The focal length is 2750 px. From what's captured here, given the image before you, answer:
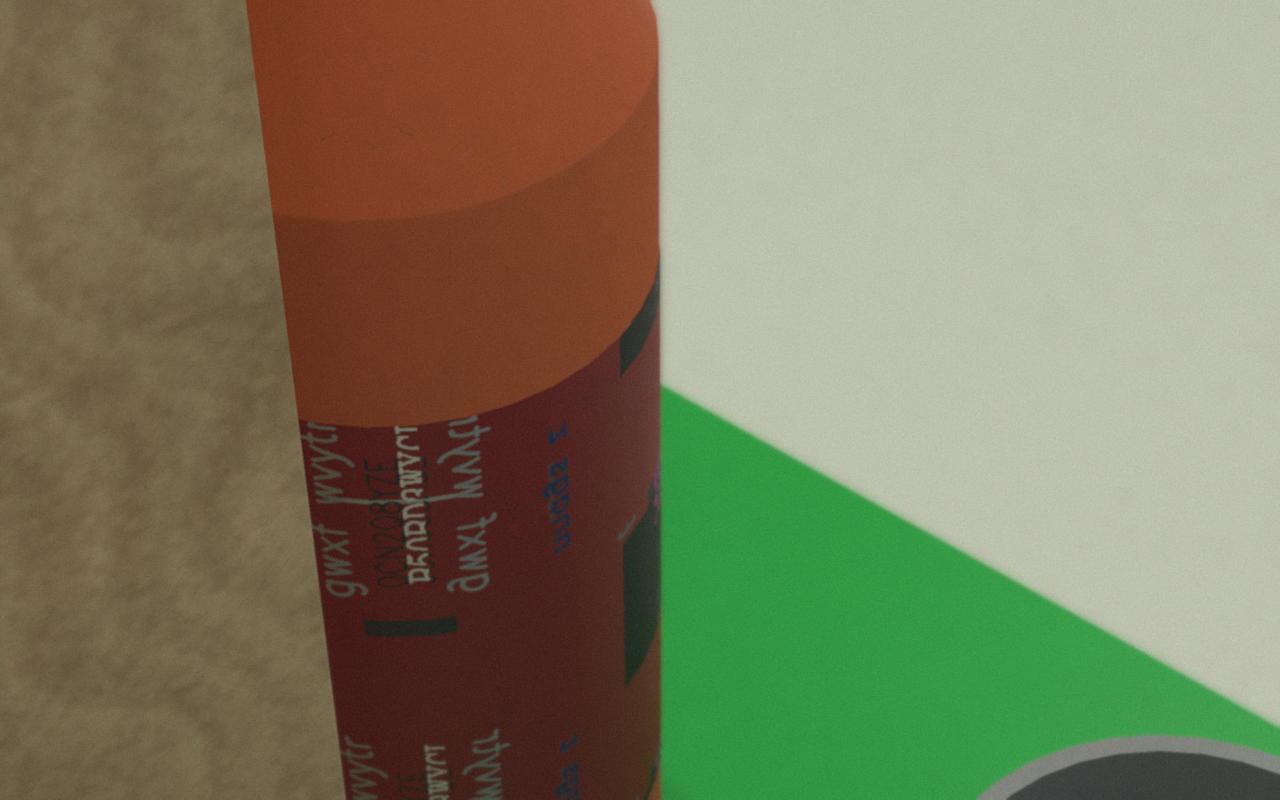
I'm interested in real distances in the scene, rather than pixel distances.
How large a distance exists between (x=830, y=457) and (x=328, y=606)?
1280 millimetres

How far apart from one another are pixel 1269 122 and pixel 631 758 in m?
1.544

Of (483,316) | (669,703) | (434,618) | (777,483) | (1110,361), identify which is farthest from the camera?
(1110,361)

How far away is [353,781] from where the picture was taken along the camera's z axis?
1.380 feet

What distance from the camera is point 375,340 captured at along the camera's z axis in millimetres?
358

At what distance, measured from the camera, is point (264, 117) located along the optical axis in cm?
34.1

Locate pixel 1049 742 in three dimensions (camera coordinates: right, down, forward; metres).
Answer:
(0.078, 0.065, 0.521)

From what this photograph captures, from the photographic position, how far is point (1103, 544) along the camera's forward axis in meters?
1.610

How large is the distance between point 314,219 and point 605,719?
4.63 inches

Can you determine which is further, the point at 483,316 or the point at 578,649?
the point at 578,649

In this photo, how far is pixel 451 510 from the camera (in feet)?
1.248

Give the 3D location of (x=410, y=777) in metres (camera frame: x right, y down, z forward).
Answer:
(-0.035, 0.057, 0.418)

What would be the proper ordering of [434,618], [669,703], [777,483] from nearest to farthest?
[434,618] → [669,703] → [777,483]

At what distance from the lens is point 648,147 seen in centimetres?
37.1

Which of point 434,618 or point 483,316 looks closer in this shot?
point 483,316

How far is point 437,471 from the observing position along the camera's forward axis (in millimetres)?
375

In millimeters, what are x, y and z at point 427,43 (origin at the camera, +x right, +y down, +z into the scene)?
(-26, -44, 337)

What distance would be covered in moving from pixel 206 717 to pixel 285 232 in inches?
2.51

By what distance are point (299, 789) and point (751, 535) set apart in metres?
0.233

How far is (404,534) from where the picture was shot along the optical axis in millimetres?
382

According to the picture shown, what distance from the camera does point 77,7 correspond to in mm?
253

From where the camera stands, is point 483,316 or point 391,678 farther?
point 391,678
